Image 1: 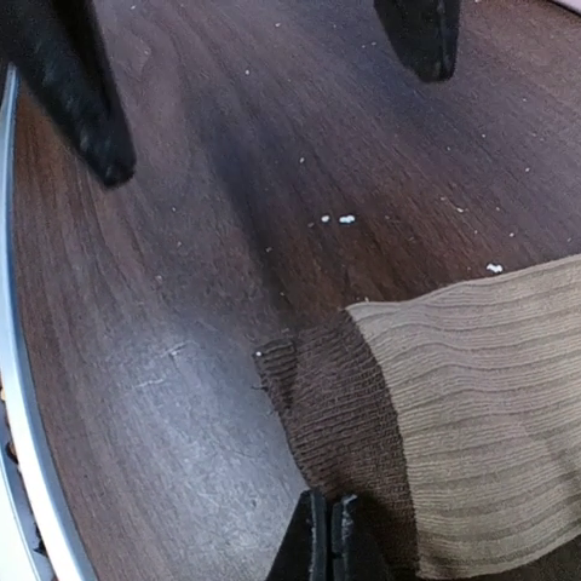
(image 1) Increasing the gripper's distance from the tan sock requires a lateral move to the left.
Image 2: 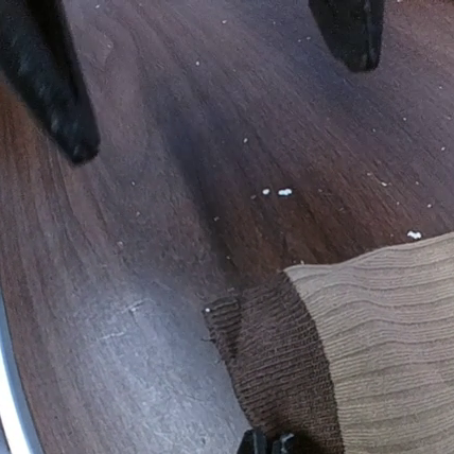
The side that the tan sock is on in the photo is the right.
